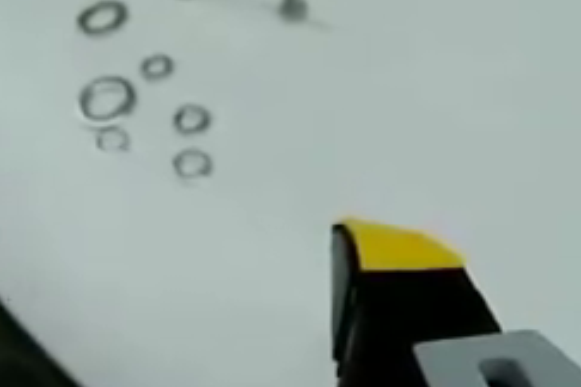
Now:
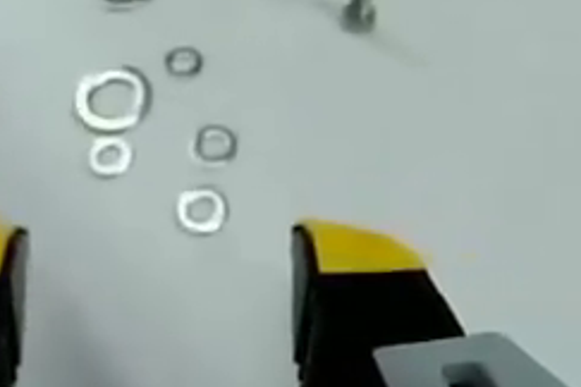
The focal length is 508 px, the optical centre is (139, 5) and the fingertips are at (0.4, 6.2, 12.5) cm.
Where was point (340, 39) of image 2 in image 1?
[280, 30]
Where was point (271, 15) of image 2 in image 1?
[223, 21]
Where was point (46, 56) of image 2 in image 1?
[43, 82]
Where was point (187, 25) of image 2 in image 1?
[155, 39]
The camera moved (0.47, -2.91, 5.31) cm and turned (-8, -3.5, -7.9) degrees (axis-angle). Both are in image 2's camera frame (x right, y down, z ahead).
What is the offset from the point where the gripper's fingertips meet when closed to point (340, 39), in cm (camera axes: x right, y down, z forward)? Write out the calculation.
Match in image 1: (280, 30)
Lens distortion: significant, but it mostly cancels in the depth
Corrected for the turn = (280, 30) rotated by (8, 3.5, 7.9) degrees = (314, -19)
Disparity in y = -19 − 39 = -58 px
Pixels from centre = -19 − 5 = -24 px
Depth = (focal length × move down − pixels from centre × move ahead) / disparity = (508 × (-2.91) − (-24) × 5.31) / (-58) = (-1478.28 − (-127.44)) / (-58) = -1350.84 / (-58) = 23.3 cm
Right of the camera ≈ 9.8 cm
Down from the camera ≈ 1.6 cm
From the fingertips = (right, down, depth) − fingertips = (9.8, 1.6, 23.3) − (0.4, 6.2, 12.5) = (9.4, -4.6, 10.8) cm
Would closing now pinch that exact spot? no
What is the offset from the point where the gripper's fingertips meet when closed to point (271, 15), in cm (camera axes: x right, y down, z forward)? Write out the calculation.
Match in image 1: (223, 21)
Lens distortion: small
Corrected for the turn = (223, 21) rotated by (8, 3.5, 7.9) degrees = (257, -36)
Disparity in y = -36 − 15 = -51 px
Pixels from centre = -36 − 5 = -41 px
Depth = (focal length × move down − pixels from centre × move ahead) / disparity = (508 × (-2.91) − (-41) × 5.31) / (-51) = (-1478.28 − (-217.71)) / (-51) = -1260.57 / (-51) = 24.7 cm
Right of the camera ≈ 6.6 cm
Down from the camera ≈ 0.5 cm
From the fingertips = (right, down, depth) − fingertips = (6.6, 0.5, 24.7) − (0.4, 6.2, 12.5) = (6.2, -5.7, 12.2) cm
Would closing now pinch that exact spot? no
